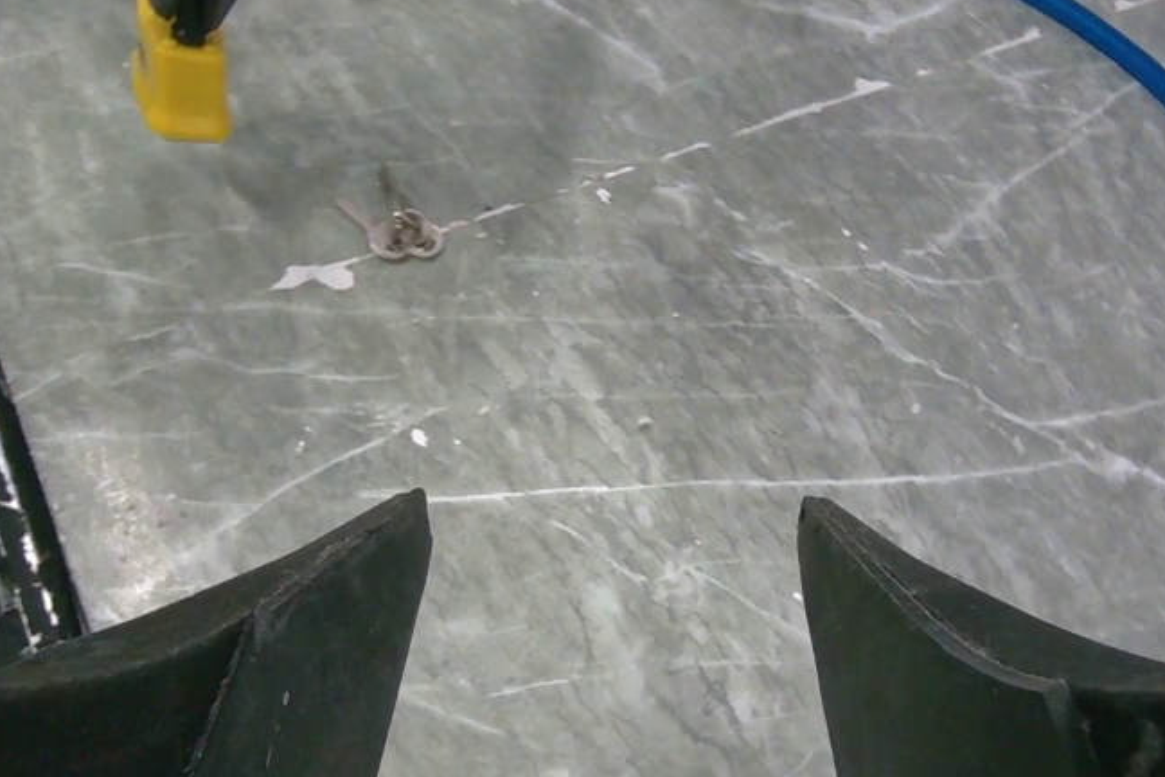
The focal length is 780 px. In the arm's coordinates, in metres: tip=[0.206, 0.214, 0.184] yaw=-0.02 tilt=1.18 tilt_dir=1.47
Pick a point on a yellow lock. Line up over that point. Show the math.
Yellow lock: at (178, 71)
Spot straight below the gripper: (552, 587)
Offset right in the image ~ -0.138 m
Offset up in the image ~ 0.165 m
Image right, in the arm's axes = (cos(yaw), sin(yaw)) = (cos(-0.02), sin(-0.02)) = (1.000, -0.020)
Image up, in the arm's axes = (-sin(yaw), cos(yaw)) = (0.020, 1.000)
Move = offset right * image right + offset up * image up = -0.138 * (1.000, -0.020) + 0.165 * (0.020, 1.000) = (-0.135, 0.168) m
New position = tip + move = (0.206, 0.214) + (-0.135, 0.168) = (0.071, 0.382) m
Distance to move = sqrt((-0.135)**2 + 0.168**2) = 0.216 m
Already lined up (within 0.02 m)? 0.216 >= 0.02, so no
